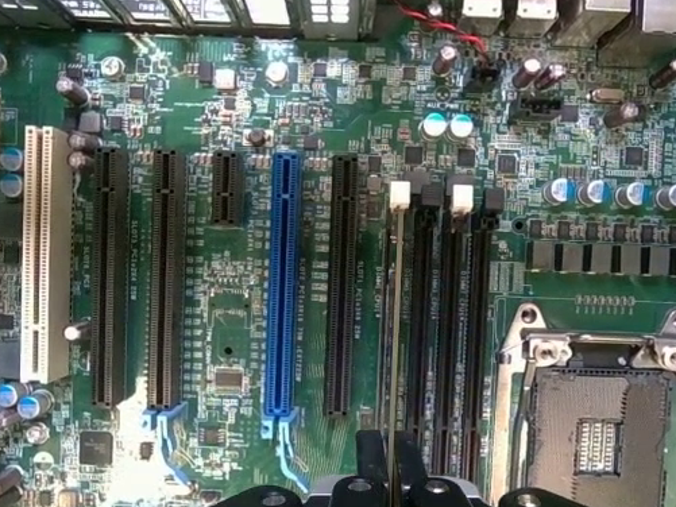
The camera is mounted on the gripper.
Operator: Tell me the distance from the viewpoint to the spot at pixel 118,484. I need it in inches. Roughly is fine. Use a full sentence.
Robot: The spot at pixel 118,484 has a depth from the camera of 7 in.
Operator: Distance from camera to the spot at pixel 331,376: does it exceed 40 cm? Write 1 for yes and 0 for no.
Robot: 0
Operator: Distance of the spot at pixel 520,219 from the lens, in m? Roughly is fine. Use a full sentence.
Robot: Along the camera's viewing axis, the spot at pixel 520,219 is 0.19 m out.
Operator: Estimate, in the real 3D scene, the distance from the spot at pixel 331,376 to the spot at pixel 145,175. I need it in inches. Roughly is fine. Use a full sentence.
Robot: The real-world distance between the spot at pixel 331,376 and the spot at pixel 145,175 is approximately 4 in.
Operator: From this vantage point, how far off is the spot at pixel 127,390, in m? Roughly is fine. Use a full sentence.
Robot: The spot at pixel 127,390 sits 0.19 m from the camera.
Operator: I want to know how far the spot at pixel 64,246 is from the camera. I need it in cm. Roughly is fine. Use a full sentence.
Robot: Relative to the camera, the spot at pixel 64,246 sits at a depth of 19 cm.
